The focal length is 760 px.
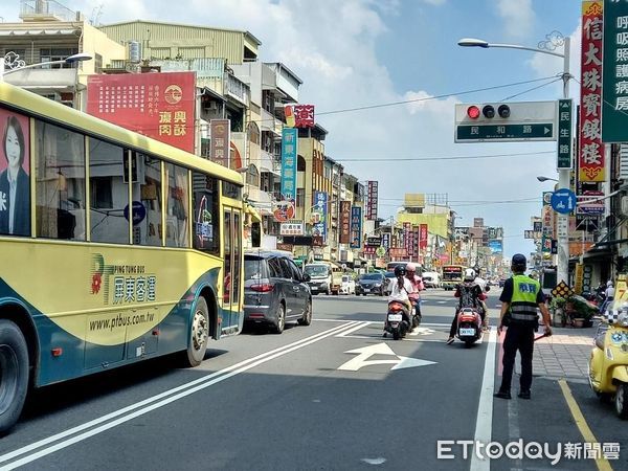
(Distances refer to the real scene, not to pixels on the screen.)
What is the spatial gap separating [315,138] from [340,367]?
218 ft

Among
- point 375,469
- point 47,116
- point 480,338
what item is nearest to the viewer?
point 375,469

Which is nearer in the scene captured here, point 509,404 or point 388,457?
point 388,457

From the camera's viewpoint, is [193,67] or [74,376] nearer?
[74,376]

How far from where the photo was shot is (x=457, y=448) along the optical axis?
7047 millimetres

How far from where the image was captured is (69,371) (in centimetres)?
820

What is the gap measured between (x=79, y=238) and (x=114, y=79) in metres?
30.1

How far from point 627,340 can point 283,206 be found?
4549 cm

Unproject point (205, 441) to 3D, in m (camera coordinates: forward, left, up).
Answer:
(7.08, 1.01, -1.92)

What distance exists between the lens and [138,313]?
32.6 ft

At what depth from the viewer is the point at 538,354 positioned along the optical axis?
15.2 m

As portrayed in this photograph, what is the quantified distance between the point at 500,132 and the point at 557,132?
5.40ft

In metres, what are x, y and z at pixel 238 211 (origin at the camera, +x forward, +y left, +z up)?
(14.08, 1.41, 0.44)

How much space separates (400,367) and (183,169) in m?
4.83

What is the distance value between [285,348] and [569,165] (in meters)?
11.7

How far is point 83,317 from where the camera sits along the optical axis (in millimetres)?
8469

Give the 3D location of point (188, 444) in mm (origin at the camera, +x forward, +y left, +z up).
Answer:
(6945, 1146, -1913)

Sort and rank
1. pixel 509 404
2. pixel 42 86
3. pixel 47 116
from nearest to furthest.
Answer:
pixel 47 116
pixel 509 404
pixel 42 86

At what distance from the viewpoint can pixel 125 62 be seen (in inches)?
1703

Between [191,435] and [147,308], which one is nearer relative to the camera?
[191,435]

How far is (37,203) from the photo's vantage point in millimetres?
7598

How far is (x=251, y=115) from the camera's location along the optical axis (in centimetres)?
5188

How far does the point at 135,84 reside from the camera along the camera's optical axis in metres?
36.4
